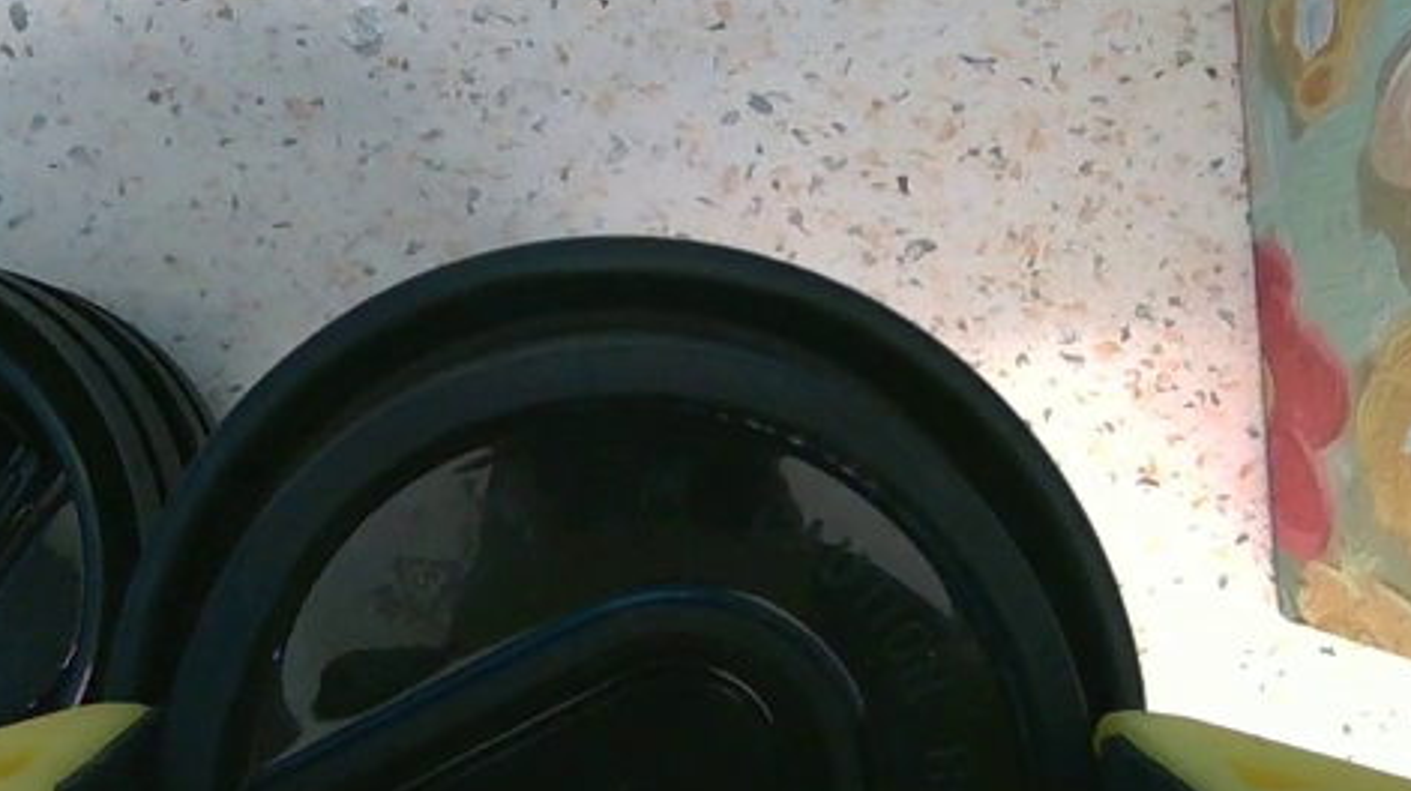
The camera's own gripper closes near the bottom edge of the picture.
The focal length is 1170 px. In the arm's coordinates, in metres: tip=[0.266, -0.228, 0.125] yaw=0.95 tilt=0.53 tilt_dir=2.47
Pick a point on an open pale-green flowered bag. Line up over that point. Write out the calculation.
Open pale-green flowered bag: pixel (1388, 163)
Spot straight below the gripper: (623, 765)
Error right in the picture ≈ 0.113 m
Error up in the picture ≈ 0.065 m
Picture right, in the arm's axes = (cos(yaw), sin(yaw)) = (cos(0.95), sin(0.95)) = (0.582, 0.813)
Picture up, in the arm's axes = (-sin(yaw), cos(yaw)) = (-0.813, 0.582)
Move = error right × picture right + error up × picture up = 0.113 × (0.582, 0.813) + 0.065 × (-0.813, 0.582) = (0.013, 0.130) m
Goal = tip + move = (0.266, -0.228) + (0.013, 0.130) = (0.279, -0.098) m
Distance to move = √(0.013² + 0.130²) = 0.131 m
Lined up to begin with (within 0.02 m)? 0.131 ≥ 0.02, so no
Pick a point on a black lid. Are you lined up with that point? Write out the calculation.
Black lid: pixel (609, 645)
Spot straight below the gripper: (623, 765)
Error right in the picture ≈ -0.001 m
Error up in the picture ≈ 0.010 m
Picture right, in the arm's axes = (cos(yaw), sin(yaw)) = (cos(0.95), sin(0.95)) = (0.582, 0.813)
Picture up, in the arm's axes = (-sin(yaw), cos(yaw)) = (-0.813, 0.582)
Move = error right × picture right + error up × picture up = -0.001 × (0.582, 0.813) + 0.010 × (-0.813, 0.582) = (-0.009, 0.005) m
Goal = tip + move = (0.266, -0.228) + (-0.009, 0.005) = (0.257, -0.223) m
Distance to move = √((-0.009)² + 0.005²) = 0.010 m
Lined up (within 0.02 m)? 0.010 < 0.02, so yes
